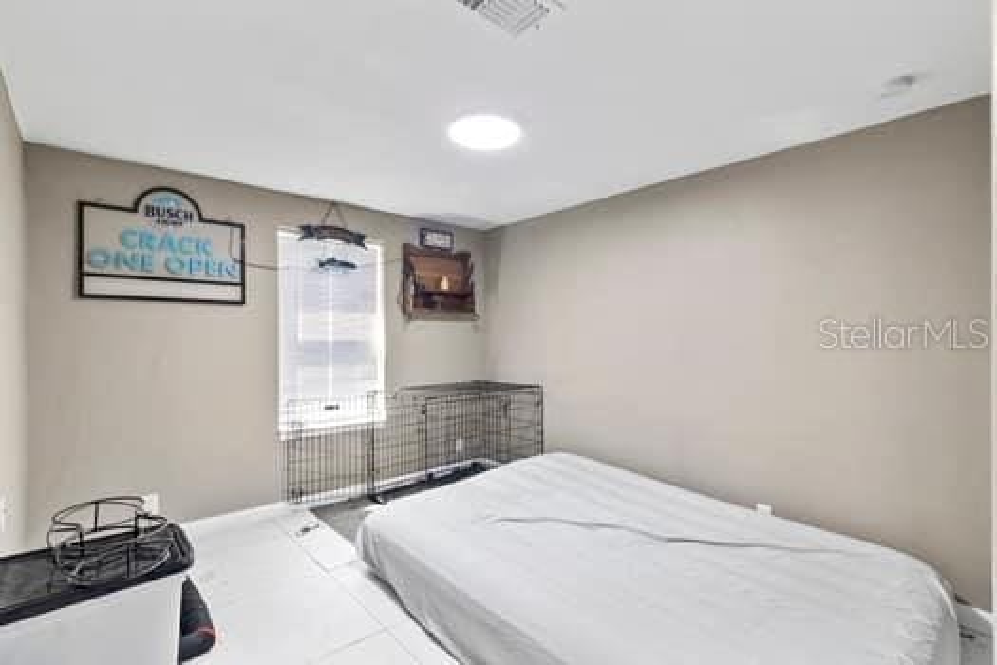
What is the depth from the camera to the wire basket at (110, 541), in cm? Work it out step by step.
Opposite edges: (46, 539), (174, 539)
Physical size across the line of sight ≈ 23.9 cm
Apparent size = 174 - 46 = 128 px
Focal length ≈ 470 px
Distance from the camera = focal length · physical size / apparent size = 470 · 23.9 / 128 = 87.8 cm
